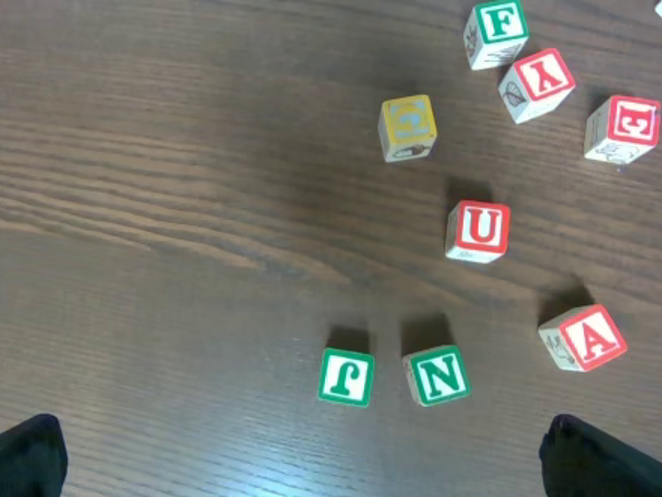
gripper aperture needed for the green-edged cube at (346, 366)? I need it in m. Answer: 0.031 metres
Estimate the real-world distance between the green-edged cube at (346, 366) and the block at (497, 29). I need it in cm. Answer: 24.0 centimetres
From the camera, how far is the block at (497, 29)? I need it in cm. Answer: 31.8 centimetres
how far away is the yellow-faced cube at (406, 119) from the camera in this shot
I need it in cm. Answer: 31.1 centimetres
